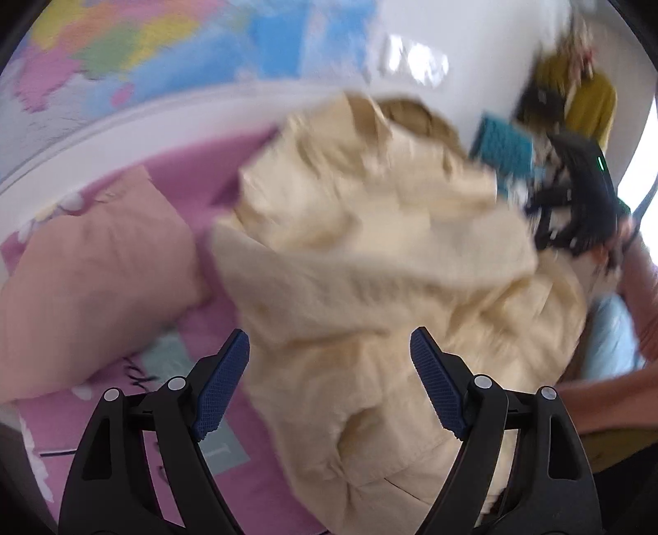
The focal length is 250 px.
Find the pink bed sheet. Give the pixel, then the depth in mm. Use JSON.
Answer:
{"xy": [180, 173], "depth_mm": 322}

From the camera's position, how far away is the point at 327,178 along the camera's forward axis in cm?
34.6

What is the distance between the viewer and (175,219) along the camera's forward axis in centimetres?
25.6

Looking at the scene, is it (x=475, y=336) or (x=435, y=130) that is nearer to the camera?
(x=475, y=336)

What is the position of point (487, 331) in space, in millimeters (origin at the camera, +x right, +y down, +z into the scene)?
(183, 77, 246)

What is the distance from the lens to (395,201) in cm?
36.7

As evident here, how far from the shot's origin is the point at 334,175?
349mm

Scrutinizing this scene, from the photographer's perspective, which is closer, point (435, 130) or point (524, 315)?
point (524, 315)

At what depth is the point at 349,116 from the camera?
0.35 metres

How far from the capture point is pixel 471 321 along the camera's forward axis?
253 mm

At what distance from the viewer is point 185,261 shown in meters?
0.24

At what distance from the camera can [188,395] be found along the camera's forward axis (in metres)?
0.06

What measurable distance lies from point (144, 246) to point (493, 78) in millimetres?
1027

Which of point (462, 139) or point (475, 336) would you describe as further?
point (462, 139)

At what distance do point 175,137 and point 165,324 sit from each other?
10.91 inches

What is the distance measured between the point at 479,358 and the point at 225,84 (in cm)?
48.0

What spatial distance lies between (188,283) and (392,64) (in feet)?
1.73

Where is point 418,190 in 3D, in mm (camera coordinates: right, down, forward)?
(140, -120, 377)
